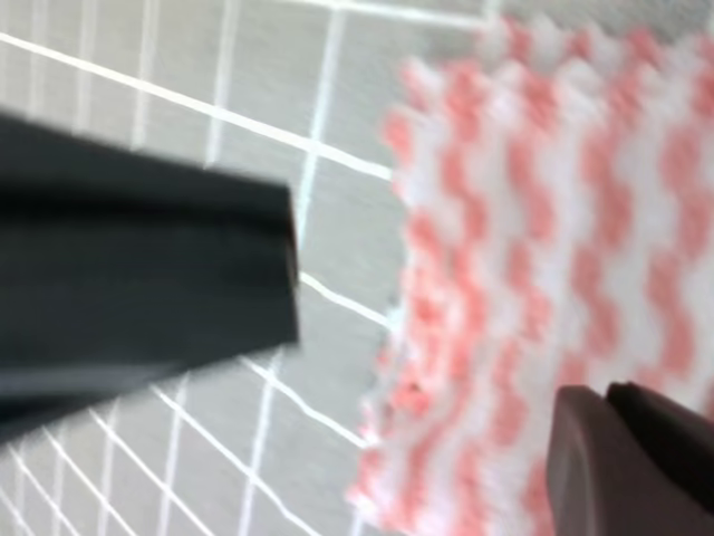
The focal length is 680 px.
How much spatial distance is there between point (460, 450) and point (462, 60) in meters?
0.091

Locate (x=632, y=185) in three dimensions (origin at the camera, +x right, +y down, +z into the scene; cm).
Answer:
(5.4, -1.9, 12.8)

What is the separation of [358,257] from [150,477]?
0.164 m

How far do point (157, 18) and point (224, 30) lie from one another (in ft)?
0.130

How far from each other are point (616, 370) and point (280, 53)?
4.92 inches

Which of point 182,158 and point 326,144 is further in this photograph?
point 182,158

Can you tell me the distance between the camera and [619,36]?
12.7 cm

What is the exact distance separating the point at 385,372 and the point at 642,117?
0.090 metres

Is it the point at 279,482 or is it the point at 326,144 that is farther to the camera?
the point at 279,482

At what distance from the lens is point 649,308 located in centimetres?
12.9

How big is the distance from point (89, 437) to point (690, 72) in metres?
0.301

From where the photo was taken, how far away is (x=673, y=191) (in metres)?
0.123

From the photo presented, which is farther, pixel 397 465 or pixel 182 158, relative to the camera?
pixel 182 158

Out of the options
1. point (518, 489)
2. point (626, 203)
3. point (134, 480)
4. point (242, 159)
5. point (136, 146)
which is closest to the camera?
point (626, 203)

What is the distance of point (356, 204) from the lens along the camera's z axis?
182mm

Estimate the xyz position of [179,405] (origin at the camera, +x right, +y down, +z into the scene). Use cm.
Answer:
(-6.5, 4.6, 26.6)

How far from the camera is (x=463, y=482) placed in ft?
0.540

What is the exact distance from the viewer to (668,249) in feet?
0.410

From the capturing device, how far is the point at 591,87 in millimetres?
131

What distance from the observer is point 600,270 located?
13.4 cm

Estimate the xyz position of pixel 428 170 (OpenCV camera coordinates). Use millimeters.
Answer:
(20, -28, 162)

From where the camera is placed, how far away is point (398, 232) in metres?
0.173

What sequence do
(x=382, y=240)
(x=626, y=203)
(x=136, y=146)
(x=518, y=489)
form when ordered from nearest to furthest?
(x=626, y=203) < (x=518, y=489) < (x=382, y=240) < (x=136, y=146)
